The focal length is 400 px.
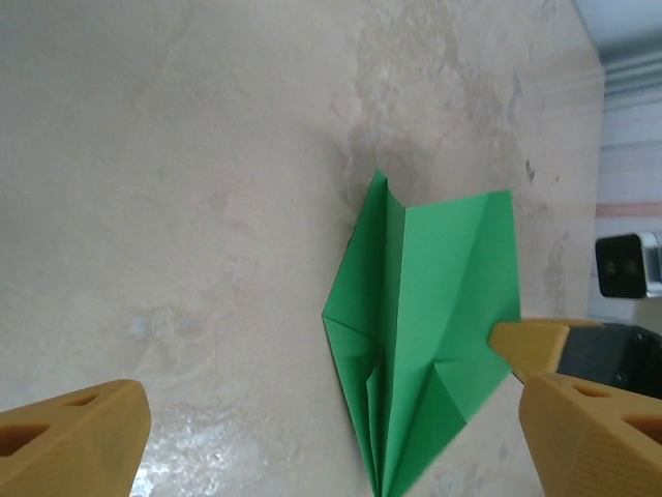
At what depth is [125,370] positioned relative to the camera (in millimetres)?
155

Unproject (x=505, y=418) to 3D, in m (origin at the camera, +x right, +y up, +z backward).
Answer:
(0.190, -0.184, -0.426)

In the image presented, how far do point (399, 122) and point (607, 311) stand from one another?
0.622 metres

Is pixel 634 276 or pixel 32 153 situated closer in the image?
pixel 32 153

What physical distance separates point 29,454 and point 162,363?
0.106 metres

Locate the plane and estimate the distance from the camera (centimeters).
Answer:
[424,331], 22.9 centimeters

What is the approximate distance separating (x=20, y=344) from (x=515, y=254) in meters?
0.242

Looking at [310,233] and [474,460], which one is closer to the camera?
[310,233]

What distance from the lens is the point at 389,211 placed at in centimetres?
24.8

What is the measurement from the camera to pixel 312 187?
0.725 feet

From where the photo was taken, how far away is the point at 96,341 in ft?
0.483

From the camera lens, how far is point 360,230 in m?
0.247

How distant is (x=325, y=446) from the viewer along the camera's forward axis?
0.234 metres

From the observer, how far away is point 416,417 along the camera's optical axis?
235 mm

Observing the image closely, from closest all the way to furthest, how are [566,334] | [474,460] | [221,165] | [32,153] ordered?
[32,153]
[221,165]
[566,334]
[474,460]

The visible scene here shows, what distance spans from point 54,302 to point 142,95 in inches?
3.28

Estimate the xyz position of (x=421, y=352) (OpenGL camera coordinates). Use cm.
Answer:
(5.4, -6.1, -23.1)

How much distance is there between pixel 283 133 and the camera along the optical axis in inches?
8.10
